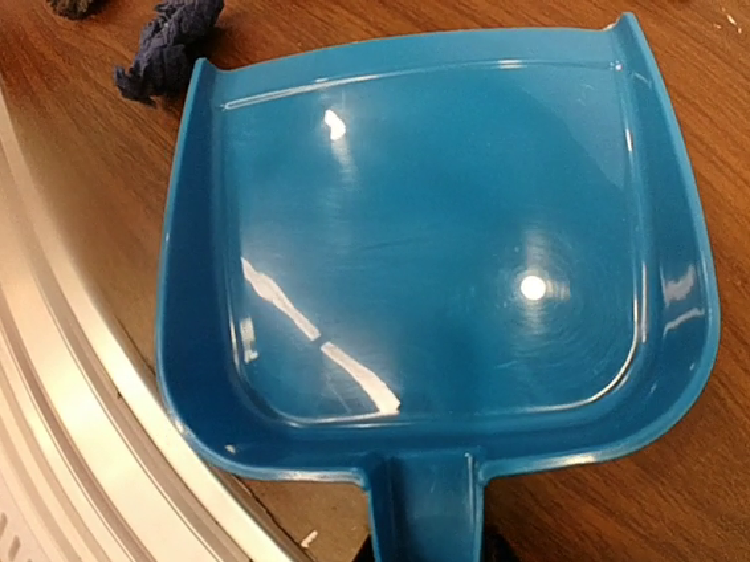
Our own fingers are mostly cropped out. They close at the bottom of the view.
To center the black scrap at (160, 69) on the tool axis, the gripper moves 8.3 cm left and 11.3 cm up.
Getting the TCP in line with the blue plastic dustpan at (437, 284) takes 0.0 cm right and 5.3 cm up.
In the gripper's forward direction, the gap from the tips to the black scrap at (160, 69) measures 6.4 cm.
